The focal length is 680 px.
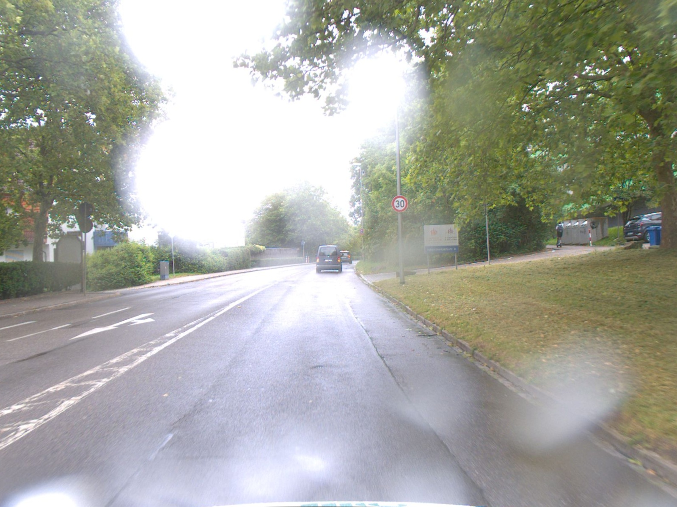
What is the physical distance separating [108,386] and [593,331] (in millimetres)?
6832

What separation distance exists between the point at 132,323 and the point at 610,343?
10.5m

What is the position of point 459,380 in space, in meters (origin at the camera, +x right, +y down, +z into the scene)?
(1.44, 1.44, 8.18)

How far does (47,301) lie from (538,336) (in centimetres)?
1974

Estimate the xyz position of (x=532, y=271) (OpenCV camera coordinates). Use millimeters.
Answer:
(6616, 572, 23559)

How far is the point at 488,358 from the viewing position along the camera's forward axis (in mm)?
9731

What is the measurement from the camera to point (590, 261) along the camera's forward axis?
75.6 ft

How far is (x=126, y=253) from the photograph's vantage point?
130 ft

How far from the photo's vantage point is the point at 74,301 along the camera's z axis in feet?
79.9

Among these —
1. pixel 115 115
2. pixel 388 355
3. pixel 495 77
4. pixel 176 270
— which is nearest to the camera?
pixel 495 77

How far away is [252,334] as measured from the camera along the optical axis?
1280 centimetres

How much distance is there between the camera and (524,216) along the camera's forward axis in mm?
39435

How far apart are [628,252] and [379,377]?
1953 cm

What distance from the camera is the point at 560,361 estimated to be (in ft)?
26.6

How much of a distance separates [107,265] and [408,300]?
2658cm

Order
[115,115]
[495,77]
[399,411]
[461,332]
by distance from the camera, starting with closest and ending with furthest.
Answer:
[399,411], [495,77], [461,332], [115,115]

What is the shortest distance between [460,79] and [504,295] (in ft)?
29.7

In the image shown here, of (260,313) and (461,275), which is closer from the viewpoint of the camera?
(260,313)

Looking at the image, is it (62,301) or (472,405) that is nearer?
(472,405)

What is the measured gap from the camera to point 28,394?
24.4 ft

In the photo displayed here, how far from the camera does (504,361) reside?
893cm

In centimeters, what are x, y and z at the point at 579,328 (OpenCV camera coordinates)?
(368, 110, 1055)

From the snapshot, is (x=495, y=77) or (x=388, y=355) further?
(x=388, y=355)
